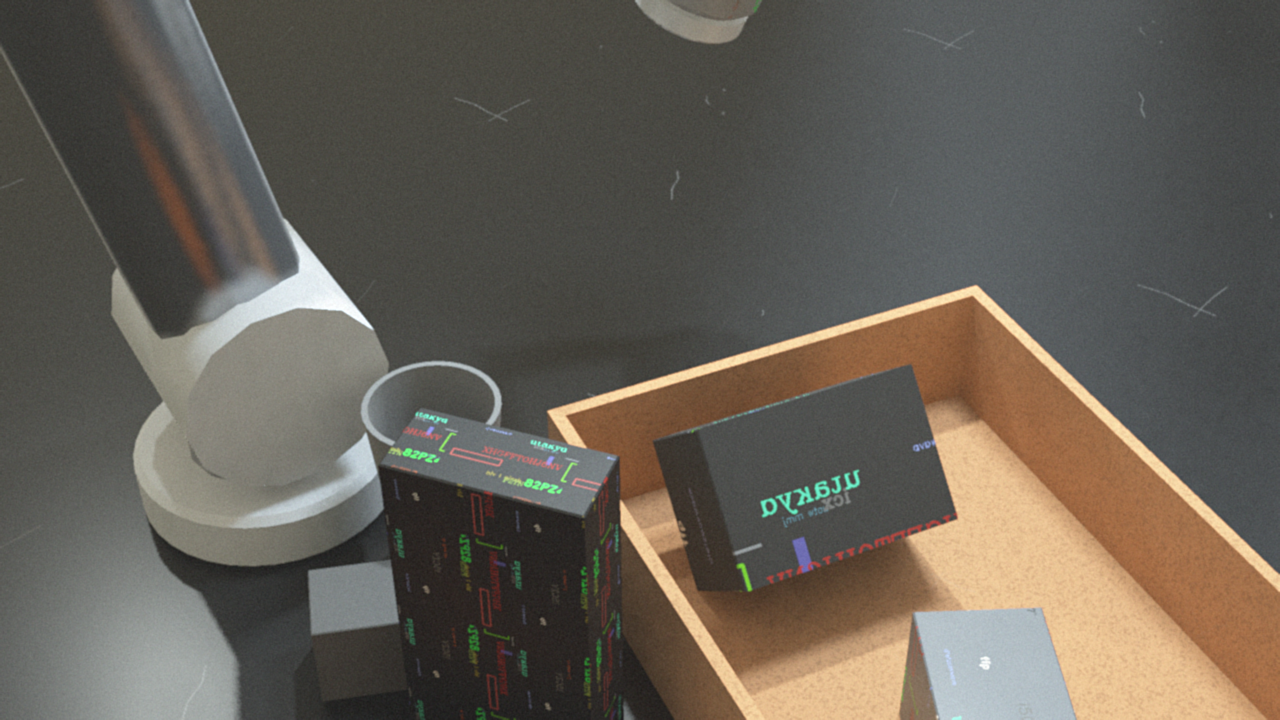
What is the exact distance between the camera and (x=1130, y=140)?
1231 mm

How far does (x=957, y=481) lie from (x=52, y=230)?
0.620 m

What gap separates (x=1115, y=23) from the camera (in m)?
1.372

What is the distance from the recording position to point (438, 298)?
1085 millimetres

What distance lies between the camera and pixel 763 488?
0.825m

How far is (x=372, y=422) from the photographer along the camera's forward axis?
2.796 ft

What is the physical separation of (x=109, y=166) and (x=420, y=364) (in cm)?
18.7

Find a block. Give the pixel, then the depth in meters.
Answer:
[356, 630], 0.802 meters

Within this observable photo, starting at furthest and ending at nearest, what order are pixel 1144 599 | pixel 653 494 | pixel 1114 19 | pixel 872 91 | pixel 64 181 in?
pixel 1114 19
pixel 872 91
pixel 64 181
pixel 653 494
pixel 1144 599

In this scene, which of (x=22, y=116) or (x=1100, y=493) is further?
(x=22, y=116)

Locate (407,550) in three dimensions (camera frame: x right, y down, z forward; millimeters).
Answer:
(-99, 81, 736)

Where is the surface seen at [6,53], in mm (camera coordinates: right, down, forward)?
(-270, -131, 734)

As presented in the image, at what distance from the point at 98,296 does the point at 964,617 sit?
60.3 centimetres

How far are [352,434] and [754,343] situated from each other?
0.903 feet

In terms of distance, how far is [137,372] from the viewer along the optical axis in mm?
1028

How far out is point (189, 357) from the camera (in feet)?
2.707

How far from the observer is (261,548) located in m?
0.888
